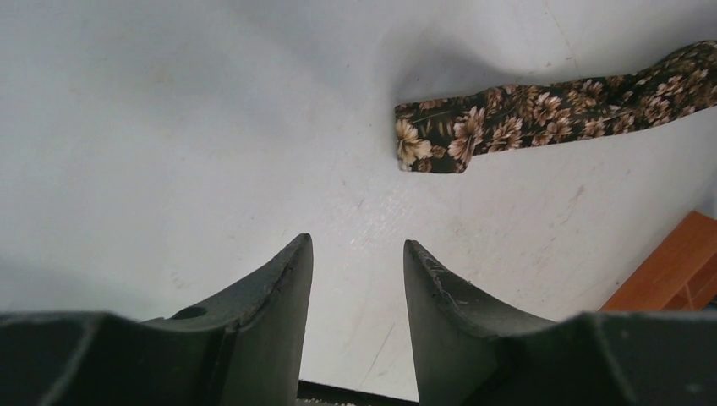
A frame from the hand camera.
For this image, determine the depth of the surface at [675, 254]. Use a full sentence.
The surface at [675, 254] lies at roughly 47.5 cm from the camera.
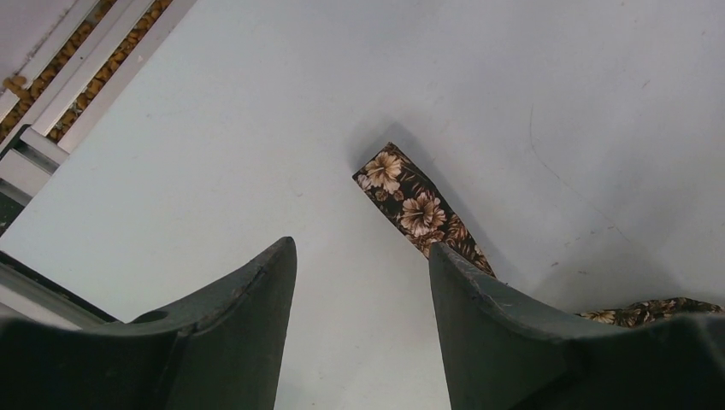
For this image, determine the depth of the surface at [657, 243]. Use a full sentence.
The surface at [657, 243] lies at roughly 34.6 cm from the camera.
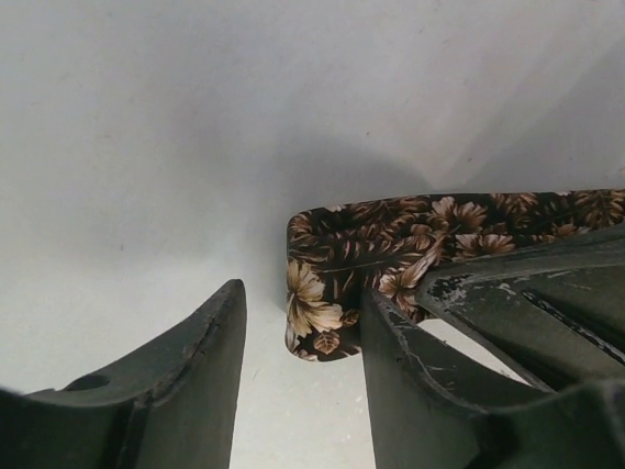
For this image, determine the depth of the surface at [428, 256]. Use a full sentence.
The surface at [428, 256] lies at roughly 17.0 cm from the camera.
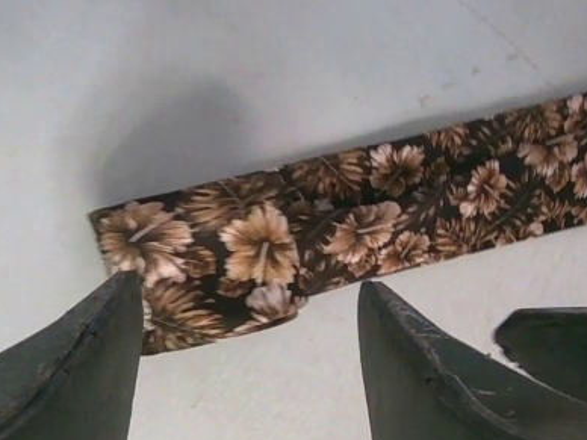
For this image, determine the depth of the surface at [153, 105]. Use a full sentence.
The surface at [153, 105] lies at roughly 21.8 cm from the camera.
